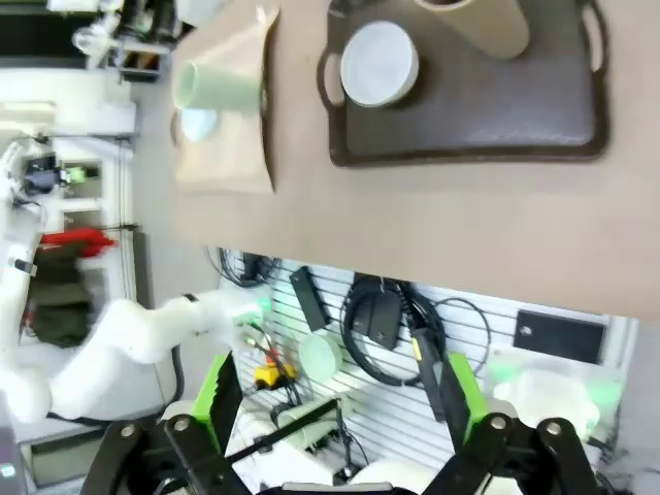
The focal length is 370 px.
- What's the straight distance from point (477, 310) over to point (168, 45)?
Options: 309.5 cm | 211.5 cm | 453.0 cm
- 309.5 cm
- How far from the camera would you say point (178, 13) is?
Options: 101.5 cm | 208.9 cm
- 208.9 cm
- Estimate the distance that separates point (258, 397) and point (561, 208).
Options: 199.5 cm | 99.8 cm | 797.1 cm | 398.8 cm
- 99.8 cm
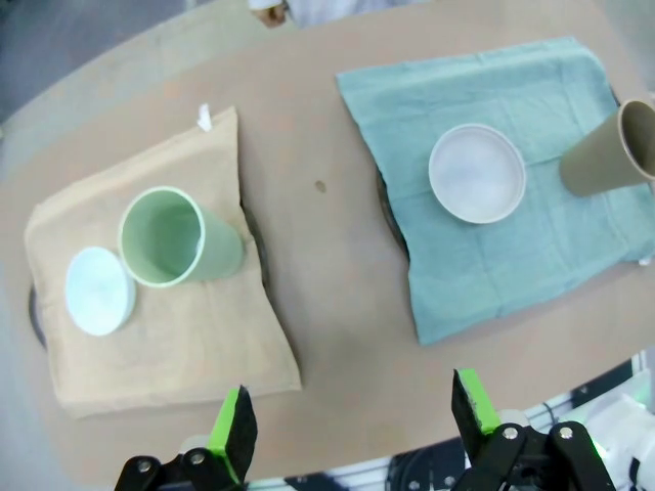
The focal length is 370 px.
- What's the straight distance from point (275, 240) over to point (567, 18)?
Options: 13.9 cm | 6.6 cm | 62.4 cm | 29.5 cm
- 62.4 cm
- How far from the camera would you say point (387, 122) is?
Options: 93.6 cm | 43.9 cm
- 43.9 cm
- Estimate the distance that separates point (387, 122) and point (600, 18).
Options: 95.0 cm | 50.8 cm | 27.2 cm
- 50.8 cm
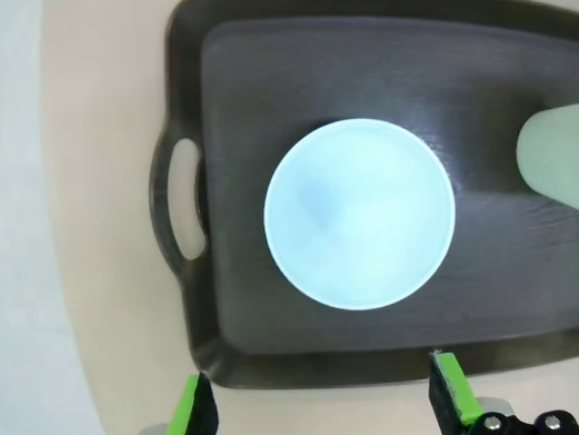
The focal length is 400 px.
- What's the straight distance from point (170, 323) over to point (191, 372)?
Options: 4.7 cm | 8.3 cm | 14.4 cm
- 4.7 cm
- How far from the camera would you say point (170, 323) is?
Options: 15.0 cm | 29.8 cm | 3.8 cm | 7.6 cm
- 29.8 cm
- Estimate the distance that separates point (325, 354) and point (287, 186).
Options: 14.0 cm | 9.1 cm | 3.8 cm | 5.9 cm
- 14.0 cm
